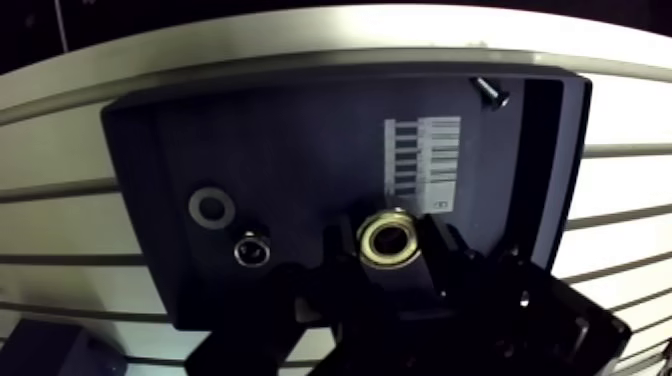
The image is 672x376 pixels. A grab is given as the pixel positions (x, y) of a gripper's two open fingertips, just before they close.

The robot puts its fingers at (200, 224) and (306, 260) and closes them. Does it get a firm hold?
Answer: Yes

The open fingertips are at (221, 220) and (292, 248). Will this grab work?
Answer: Yes

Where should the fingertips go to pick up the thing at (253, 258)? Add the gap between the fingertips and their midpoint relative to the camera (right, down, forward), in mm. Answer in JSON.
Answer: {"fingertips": [[216, 232], [292, 250]], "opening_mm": 39, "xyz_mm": [-34, 25, 190]}

